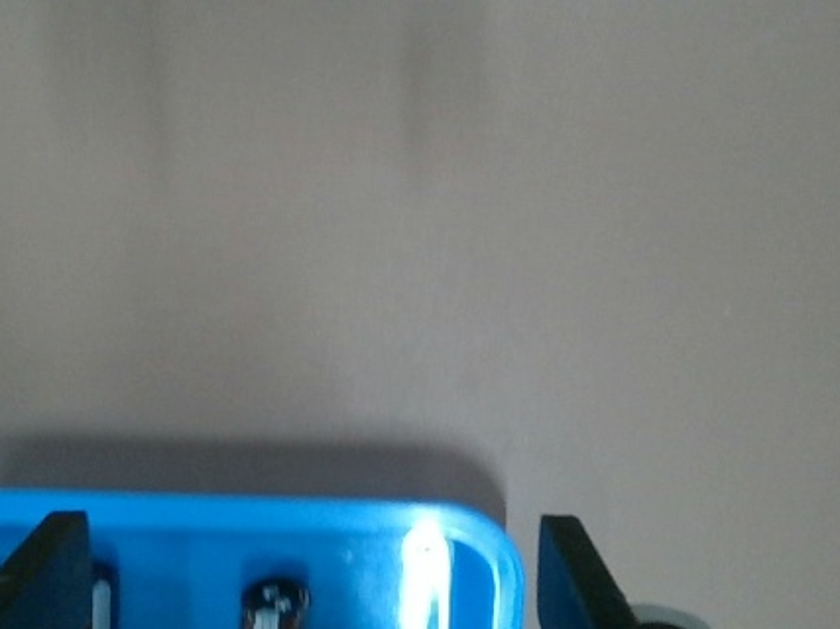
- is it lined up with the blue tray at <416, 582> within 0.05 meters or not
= no
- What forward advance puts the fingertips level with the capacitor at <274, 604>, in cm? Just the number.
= 14.5
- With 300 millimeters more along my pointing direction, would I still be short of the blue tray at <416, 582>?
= no
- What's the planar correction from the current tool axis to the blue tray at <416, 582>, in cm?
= right by 3.4 / down by 9.3
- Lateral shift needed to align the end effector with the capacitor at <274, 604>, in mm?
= left by 27
